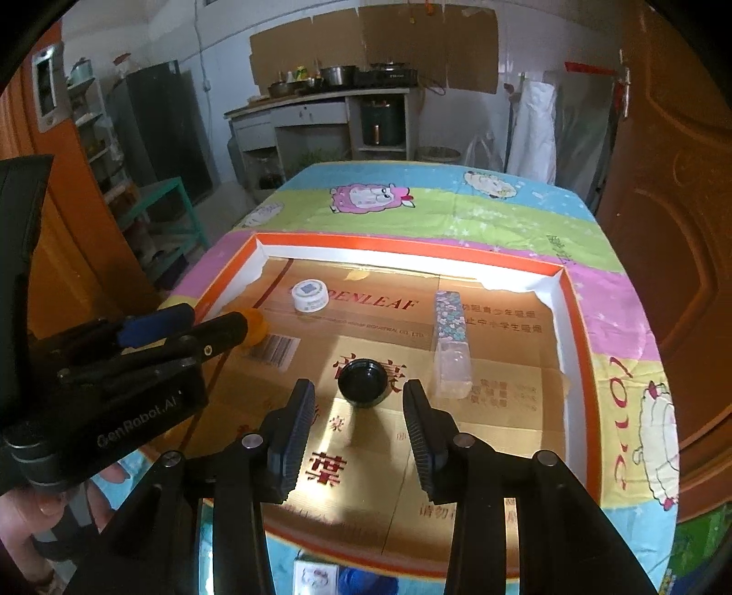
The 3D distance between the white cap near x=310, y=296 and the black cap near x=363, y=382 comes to 87 mm.
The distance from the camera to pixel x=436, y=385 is 169 mm.
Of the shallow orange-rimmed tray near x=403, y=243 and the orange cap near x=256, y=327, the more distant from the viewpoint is the shallow orange-rimmed tray.
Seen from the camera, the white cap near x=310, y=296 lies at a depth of 221 mm.
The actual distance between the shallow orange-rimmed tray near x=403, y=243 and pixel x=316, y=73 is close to 2085 mm.
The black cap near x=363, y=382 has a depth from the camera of 168 mm.
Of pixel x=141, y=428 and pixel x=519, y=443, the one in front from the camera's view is pixel x=141, y=428.
